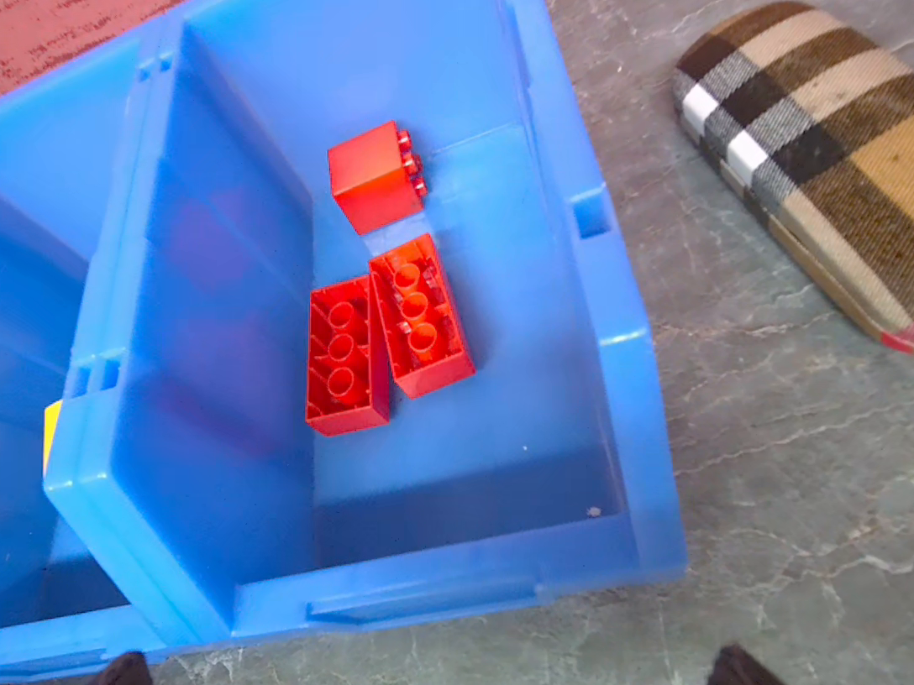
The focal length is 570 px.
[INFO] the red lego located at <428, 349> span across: 3.2 centimeters
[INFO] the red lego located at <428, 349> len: 6.8 centimeters
